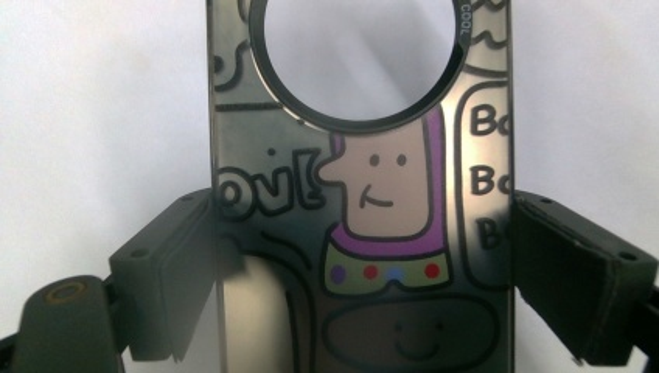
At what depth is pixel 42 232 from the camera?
12.8 cm

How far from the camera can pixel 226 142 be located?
77mm

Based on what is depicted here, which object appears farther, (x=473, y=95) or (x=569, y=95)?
(x=569, y=95)

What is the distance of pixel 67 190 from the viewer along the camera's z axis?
0.13 meters

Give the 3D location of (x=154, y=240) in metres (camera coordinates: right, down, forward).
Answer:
(-0.034, 0.010, 0.065)

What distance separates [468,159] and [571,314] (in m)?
0.04

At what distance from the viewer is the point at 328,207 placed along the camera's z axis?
0.08 meters

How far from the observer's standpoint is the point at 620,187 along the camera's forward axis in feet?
0.38

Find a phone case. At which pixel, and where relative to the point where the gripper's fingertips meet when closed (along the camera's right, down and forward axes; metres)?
(366, 233), offset (0.000, 0.004, -0.036)

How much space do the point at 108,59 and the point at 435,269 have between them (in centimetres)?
14.6

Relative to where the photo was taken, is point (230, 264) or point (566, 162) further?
point (566, 162)

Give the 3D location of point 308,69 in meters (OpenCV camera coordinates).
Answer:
(-0.008, -0.045, 0.129)

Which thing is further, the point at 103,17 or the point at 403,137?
the point at 103,17

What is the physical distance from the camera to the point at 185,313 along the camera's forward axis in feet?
0.23

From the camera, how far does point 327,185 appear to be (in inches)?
3.00

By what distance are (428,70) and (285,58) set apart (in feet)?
0.18

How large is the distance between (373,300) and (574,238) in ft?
0.14

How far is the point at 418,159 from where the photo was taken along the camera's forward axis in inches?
2.97
